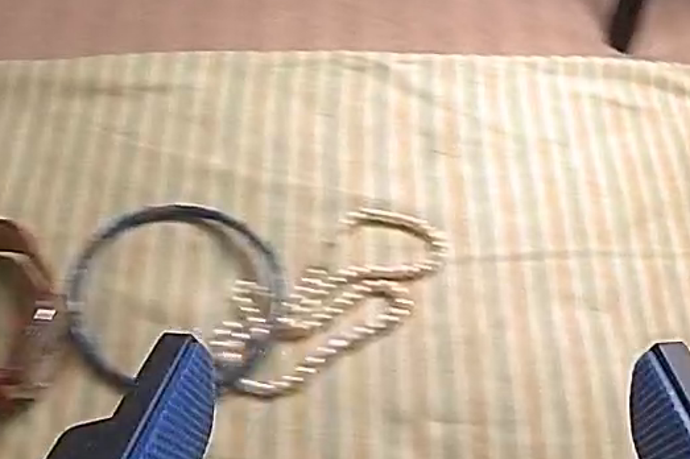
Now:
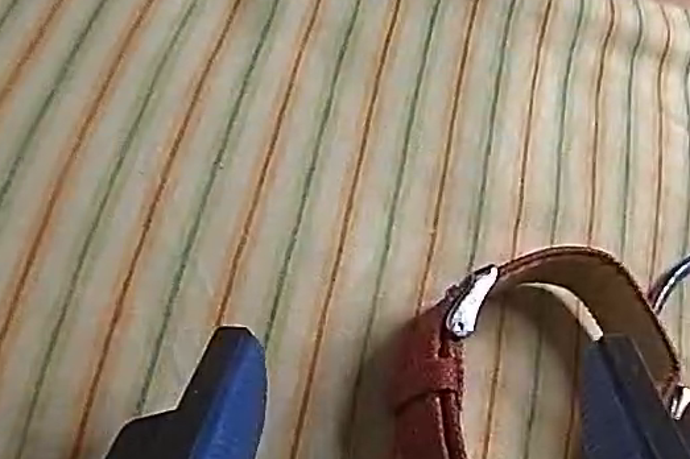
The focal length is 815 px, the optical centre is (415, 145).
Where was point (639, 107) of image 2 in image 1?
[89, 130]
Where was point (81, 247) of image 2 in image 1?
out of view
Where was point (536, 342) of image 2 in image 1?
out of view
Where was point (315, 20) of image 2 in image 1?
out of view
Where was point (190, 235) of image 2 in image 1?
out of view
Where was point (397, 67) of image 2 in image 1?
out of view
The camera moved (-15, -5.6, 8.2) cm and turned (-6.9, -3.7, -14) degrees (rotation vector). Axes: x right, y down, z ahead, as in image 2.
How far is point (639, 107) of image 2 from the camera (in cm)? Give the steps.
In image 1: (89, 130)
Lens distortion: too large to triangulate
Depth by eye ≈ 20.4 cm
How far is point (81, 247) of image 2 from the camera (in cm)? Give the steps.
In image 1: out of view, so can't triangulate
Depth by eye ≈ 14.2 cm
